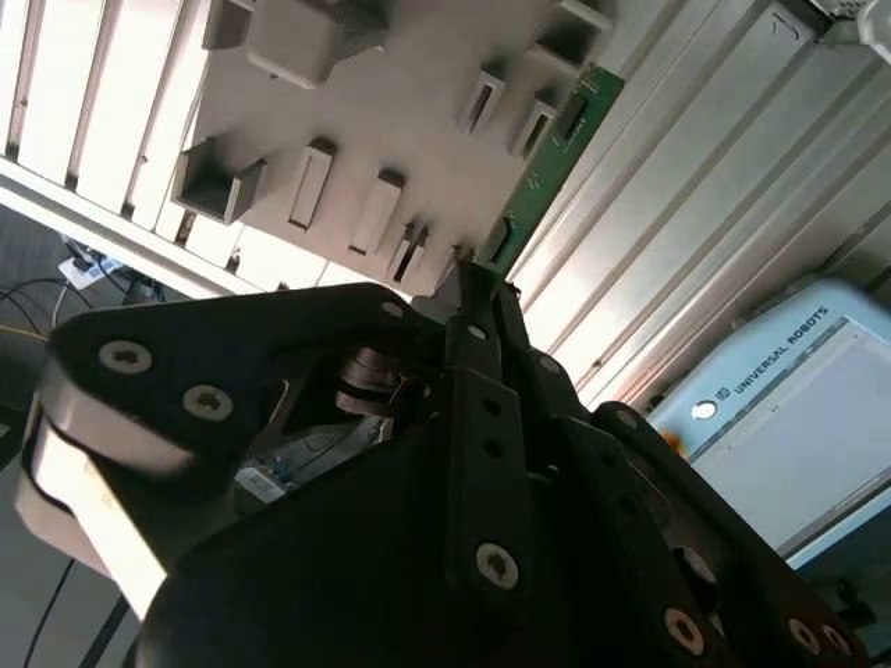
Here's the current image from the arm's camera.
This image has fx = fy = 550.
Along whichever side is longest, how long is the ram?
A: 2.5in
B: 0.7in
C: 1.4in
D: 4.6in
Answer: A
Checking: how far is the grey fixture plate @ (377, 98) from the ram @ (557, 155)?
A: 8.2in
B: 16.2in
C: 4.1in
Answer: A
